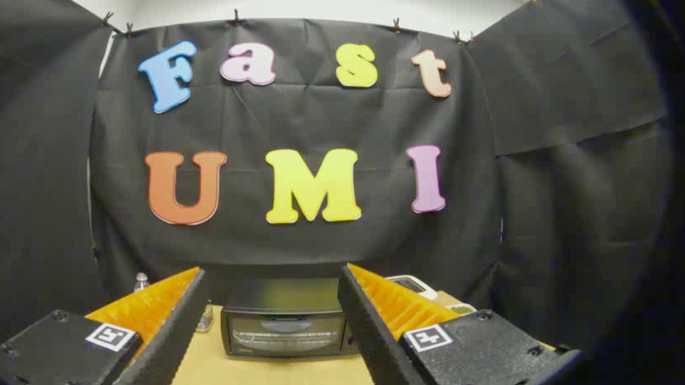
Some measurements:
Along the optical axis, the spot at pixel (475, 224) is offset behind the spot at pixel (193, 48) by 28.8 cm.
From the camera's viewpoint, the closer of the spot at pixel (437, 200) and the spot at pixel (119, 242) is the spot at pixel (119, 242).
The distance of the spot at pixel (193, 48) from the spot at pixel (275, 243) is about 97.1 cm.
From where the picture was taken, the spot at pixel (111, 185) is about 68.8 cm away.
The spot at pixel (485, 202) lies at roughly 113.6 cm from the camera.
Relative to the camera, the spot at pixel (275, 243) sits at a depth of 88.5 cm.
